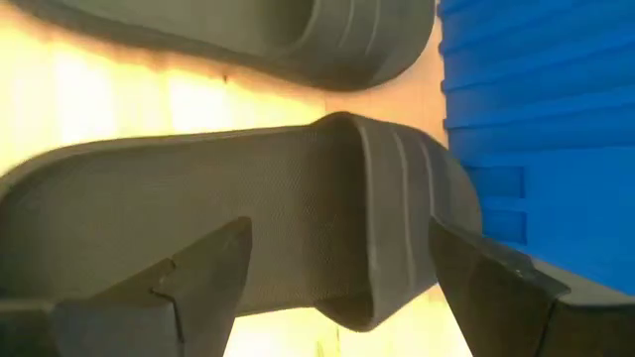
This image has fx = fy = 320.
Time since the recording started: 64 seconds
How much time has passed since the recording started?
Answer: 64 seconds
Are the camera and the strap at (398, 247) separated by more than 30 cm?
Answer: nope
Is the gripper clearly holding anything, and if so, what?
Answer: Nothing clearly held; its fingers are open around a dark slipper-like item
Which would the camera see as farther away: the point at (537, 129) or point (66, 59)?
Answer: Between point (66, 59) and the point at (537, 129), the one that lies farther from the camera is the point at (537, 129).
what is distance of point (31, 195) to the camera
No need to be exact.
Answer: By my estimate, point (31, 195) is 12 cm from the camera.
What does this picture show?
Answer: A close view of two dark slipper-like items on a pale surface, with a blue ridged object beside them and gripper fingers at the bottom edge.
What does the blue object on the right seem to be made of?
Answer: Plastic
